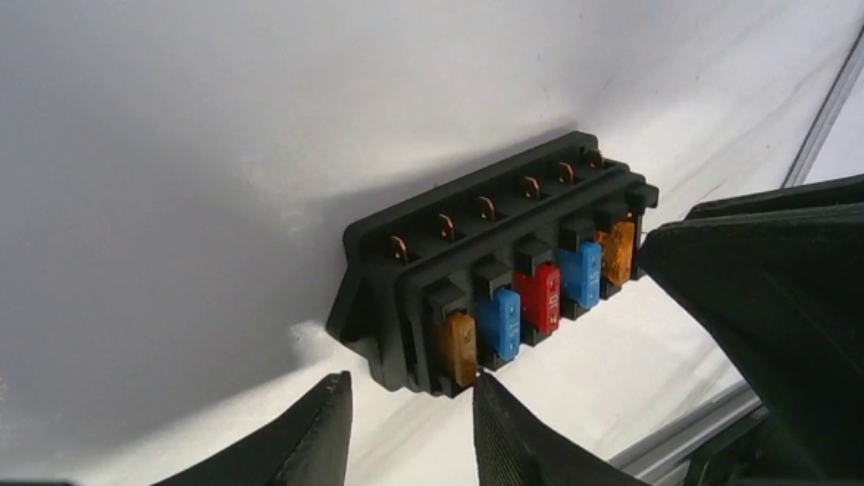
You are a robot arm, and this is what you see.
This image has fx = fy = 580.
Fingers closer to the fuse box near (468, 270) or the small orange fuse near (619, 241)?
the fuse box
